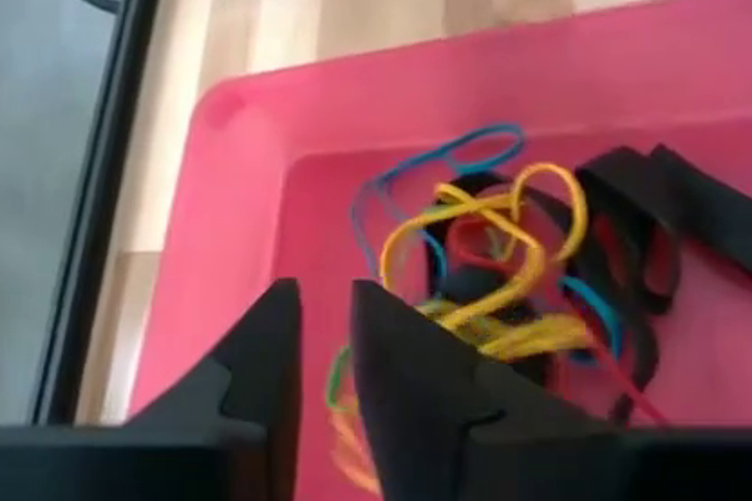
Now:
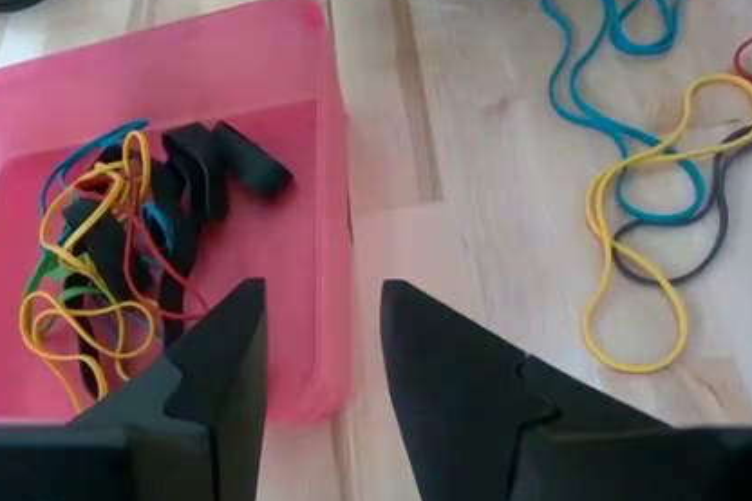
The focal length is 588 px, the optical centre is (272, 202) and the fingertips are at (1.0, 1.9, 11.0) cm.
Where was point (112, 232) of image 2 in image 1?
[521, 318]
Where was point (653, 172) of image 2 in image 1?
out of view
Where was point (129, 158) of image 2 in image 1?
[521, 199]
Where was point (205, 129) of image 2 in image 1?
[639, 156]
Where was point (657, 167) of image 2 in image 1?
out of view
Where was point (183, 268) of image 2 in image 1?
[636, 377]
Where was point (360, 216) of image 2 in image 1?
out of view
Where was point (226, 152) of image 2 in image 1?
[691, 204]
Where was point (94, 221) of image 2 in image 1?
[503, 299]
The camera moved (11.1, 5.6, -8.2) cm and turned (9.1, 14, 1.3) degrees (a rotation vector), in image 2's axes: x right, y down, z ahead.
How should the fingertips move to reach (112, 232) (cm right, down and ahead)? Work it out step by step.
Match in image 1: (521, 318)
Lens distortion: small
With the camera's turn undone = (521, 318) rotated by (-9.1, -14, -1.3) degrees = (375, 403)
Shift in x = 375 - 112 = 263 px
Pixels from centre = 375 - 272 = 103 px
Depth = (focal length * move right - pixels from centre * move ahead) / shift = (588 * 11.1 - 103 * (-8.2)) / 263 = (6526.8 - (-844.6)) / 263 = 7371.4 / 263 = 28.0 cm
Right of the camera = (x - centre x) * depth / focal length = (112 - 272) * 28.0 / 588 = -7.6 cm
Down from the camera = (y - centre y) * depth / focal length = (232 - 202) * 28.0 / 588 = 1.4 cm
Offset = (right, down, depth) - fingertips = (-7.6, 1.4, 28.0) - (1.0, 1.9, 11.0) = (-8.6, -0.5, 17.0) cm
Would closing now pinch that exact spot? no
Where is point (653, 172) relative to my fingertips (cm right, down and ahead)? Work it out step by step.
Match in image 1: out of view, so can't triangulate
Depth ~ 23.8 cm
Right of the camera ~ 15.6 cm
Down from the camera ~ -1.2 cm
Offset = (right, down, depth) - fingertips = (15.6, -1.2, 23.8) - (1.0, 1.9, 11.0) = (14.6, -3.1, 12.8) cm
Would closing now pinch that exact spot? no
